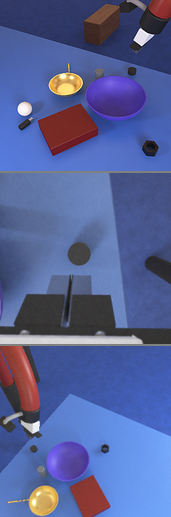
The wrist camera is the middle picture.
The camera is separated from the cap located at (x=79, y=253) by 19.8 cm.
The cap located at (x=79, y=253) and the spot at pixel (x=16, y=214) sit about 9.4 cm from each other.
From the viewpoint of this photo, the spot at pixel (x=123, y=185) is 86.1 cm away.
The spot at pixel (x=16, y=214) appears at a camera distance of 20.3 cm.
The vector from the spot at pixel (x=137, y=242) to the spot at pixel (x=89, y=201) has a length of 77.8 cm.
